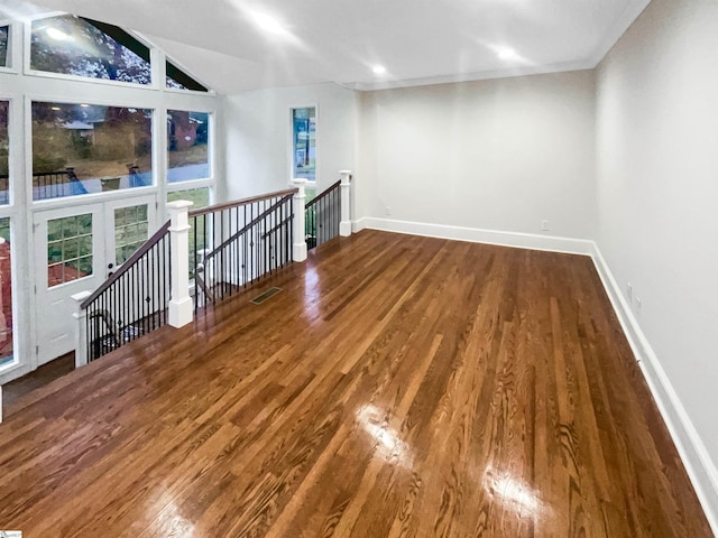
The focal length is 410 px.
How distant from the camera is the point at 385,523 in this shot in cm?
165

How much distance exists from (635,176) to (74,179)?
24.2 feet

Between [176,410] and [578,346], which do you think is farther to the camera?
[578,346]

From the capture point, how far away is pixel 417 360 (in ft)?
9.61

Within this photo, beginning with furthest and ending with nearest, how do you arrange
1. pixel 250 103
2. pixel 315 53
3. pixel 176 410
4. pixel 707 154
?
pixel 250 103
pixel 315 53
pixel 176 410
pixel 707 154

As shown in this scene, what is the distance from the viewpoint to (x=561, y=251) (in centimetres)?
569

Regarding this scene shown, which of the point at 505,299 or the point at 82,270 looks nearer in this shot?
the point at 505,299

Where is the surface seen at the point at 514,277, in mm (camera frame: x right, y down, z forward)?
(1779, 96, 4734)

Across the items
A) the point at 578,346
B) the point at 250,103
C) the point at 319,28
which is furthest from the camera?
the point at 250,103

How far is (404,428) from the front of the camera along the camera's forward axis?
2217 mm

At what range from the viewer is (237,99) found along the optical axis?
315 inches

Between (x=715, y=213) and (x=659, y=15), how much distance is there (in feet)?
5.74

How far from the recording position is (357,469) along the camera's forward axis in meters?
1.93

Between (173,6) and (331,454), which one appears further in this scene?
(173,6)

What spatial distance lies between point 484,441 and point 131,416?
6.27 ft

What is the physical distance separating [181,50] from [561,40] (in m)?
5.93

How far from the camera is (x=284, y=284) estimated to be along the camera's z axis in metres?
4.47

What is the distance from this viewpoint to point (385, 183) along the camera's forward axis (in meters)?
6.79

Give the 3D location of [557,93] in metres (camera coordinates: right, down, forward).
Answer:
(2.57, -2.28, 5.36)

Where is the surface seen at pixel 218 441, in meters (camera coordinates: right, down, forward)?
(-0.72, 0.88, 2.11)

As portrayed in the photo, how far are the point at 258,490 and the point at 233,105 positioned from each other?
25.6ft

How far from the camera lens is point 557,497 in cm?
177

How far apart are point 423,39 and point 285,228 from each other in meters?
2.63
